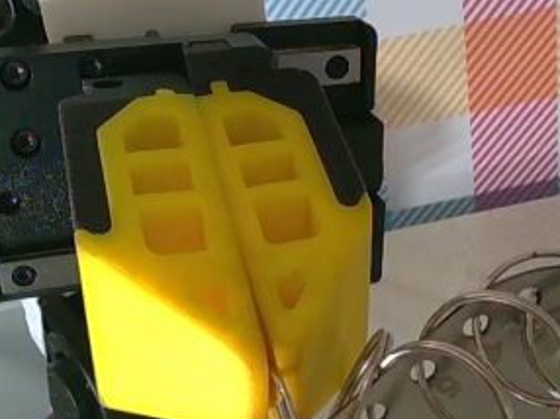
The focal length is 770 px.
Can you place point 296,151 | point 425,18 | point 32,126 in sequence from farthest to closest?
1. point 425,18
2. point 32,126
3. point 296,151

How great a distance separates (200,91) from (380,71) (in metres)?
0.57

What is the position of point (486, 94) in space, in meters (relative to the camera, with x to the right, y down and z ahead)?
(0.195, -0.108, 0.727)

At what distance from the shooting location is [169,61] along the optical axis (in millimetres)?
168

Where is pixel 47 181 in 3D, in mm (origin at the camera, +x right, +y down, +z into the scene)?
(-51, -6, 168)

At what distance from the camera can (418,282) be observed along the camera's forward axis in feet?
2.06

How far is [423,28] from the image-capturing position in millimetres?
691

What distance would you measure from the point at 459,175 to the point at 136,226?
0.67m

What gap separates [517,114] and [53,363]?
52.1 cm

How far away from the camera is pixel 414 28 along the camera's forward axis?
0.69m

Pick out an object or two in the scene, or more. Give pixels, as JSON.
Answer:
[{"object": "keyring", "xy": [555, 343]}]

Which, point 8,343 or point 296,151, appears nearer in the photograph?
point 296,151

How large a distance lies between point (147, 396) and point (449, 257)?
55.7 centimetres

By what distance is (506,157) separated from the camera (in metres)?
0.76

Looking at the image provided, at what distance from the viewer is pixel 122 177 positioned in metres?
0.13

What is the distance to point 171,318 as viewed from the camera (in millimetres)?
111

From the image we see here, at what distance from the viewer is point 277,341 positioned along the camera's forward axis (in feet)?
0.36

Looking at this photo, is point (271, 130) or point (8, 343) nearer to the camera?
point (271, 130)
